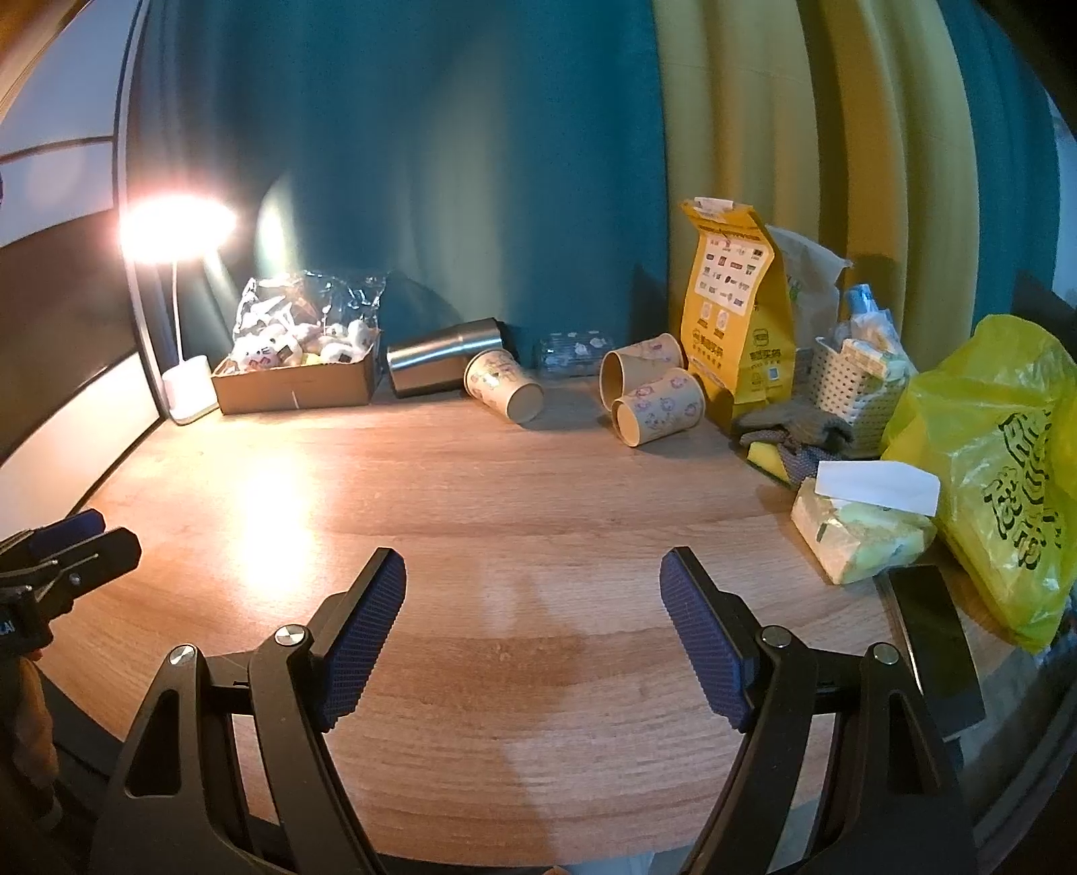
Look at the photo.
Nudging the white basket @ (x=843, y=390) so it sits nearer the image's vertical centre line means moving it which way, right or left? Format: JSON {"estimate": "left"}
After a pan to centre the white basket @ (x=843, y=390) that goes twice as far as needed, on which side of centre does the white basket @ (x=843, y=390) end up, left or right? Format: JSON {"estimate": "left"}
